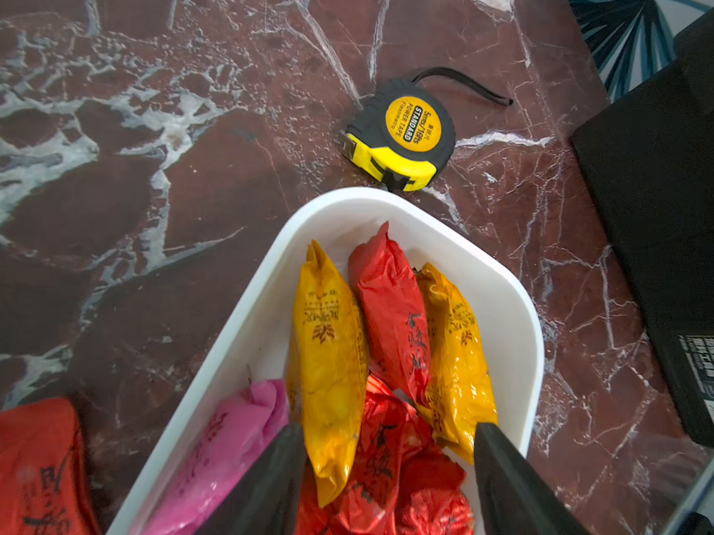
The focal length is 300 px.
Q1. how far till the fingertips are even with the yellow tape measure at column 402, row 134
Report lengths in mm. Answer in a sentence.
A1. Moving straight along its axis, the tool tip reaches the level of the yellow tape measure at column 402, row 134 after 160 millimeters.

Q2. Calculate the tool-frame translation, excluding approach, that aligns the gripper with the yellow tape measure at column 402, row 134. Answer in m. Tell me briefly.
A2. Move 0.010 meters to the right and 0.071 meters up.

